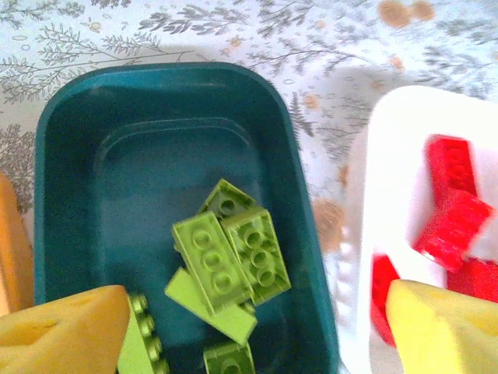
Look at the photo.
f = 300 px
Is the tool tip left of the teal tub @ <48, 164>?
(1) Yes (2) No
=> (2)
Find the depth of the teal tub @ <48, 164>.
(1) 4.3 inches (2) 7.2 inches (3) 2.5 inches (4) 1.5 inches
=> (2)
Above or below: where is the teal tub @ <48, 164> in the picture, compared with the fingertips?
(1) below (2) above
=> (2)
